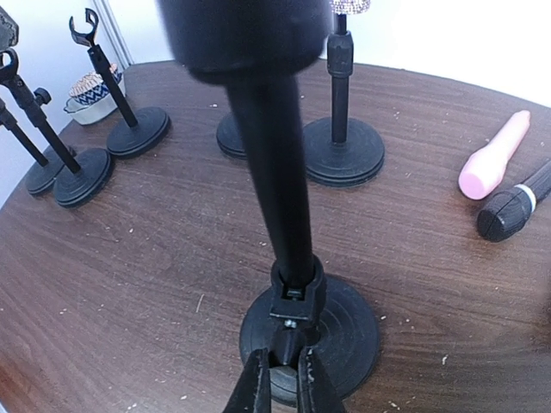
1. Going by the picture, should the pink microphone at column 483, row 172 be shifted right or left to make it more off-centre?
right
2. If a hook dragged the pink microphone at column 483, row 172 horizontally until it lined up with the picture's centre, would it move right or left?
left
